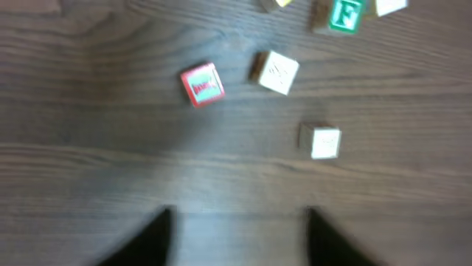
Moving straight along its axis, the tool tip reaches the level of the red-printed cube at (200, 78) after 12.7 cm.
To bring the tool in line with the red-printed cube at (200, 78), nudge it left.
